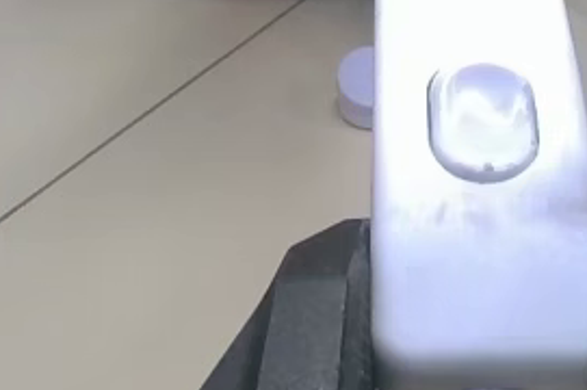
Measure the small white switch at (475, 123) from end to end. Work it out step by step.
Actual size ≈ 1.1 cm
Edge pixels: (429, 123), (536, 123)
Size in pixels = 536 − 429 = 107 px
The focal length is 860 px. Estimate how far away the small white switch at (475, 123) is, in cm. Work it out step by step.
Distance = focal length × actual size / size in pixels = 860 × 1.1 / 107 = 8.8 cm
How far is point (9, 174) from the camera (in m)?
0.27
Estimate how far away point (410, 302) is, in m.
0.08
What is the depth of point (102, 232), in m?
0.25
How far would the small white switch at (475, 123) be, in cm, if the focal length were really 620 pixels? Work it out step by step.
Distance = focal length × actual size / size in pixels = 620 × 1.1 / 107 = 6.4 cm
